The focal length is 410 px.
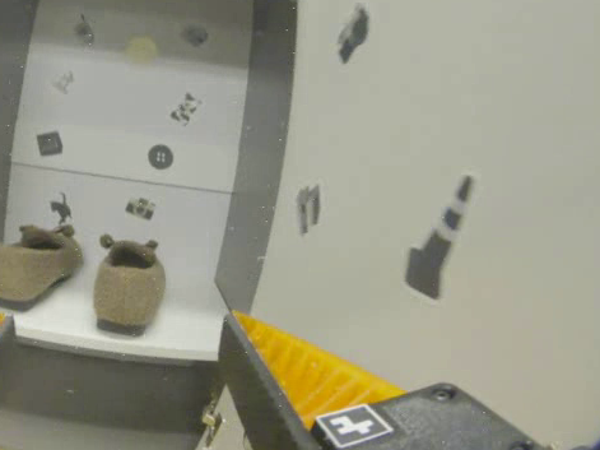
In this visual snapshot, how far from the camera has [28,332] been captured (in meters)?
0.331

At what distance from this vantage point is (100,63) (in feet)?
1.668

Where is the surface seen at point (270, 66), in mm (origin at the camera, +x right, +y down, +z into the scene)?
(-25, -218, 473)

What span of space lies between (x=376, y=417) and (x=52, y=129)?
0.602m

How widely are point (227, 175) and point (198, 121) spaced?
102 millimetres

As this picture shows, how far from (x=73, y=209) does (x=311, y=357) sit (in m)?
0.536

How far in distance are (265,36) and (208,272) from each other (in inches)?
16.14

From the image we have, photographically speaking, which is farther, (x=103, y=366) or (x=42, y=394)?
(x=103, y=366)

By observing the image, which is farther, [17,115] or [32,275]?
[17,115]

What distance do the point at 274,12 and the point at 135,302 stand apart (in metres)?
0.430

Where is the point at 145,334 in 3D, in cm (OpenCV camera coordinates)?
(-15.2, 13.8, 40.4)

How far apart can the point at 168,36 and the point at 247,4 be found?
147mm

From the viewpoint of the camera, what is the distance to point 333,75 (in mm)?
290

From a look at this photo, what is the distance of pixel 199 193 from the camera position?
1.980ft

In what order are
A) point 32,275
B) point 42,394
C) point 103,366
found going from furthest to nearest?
point 103,366
point 42,394
point 32,275

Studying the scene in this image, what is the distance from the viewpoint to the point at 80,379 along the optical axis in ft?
1.781

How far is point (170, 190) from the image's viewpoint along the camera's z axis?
58.7 centimetres

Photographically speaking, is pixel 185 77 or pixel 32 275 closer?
pixel 32 275

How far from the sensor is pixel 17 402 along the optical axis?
1.403 ft

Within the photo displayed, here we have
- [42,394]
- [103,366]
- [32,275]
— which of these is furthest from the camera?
[103,366]

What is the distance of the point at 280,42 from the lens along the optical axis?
1.441 feet

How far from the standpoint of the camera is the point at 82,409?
1.561 feet

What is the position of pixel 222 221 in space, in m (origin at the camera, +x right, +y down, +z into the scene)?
(-0.120, -0.007, 0.625)
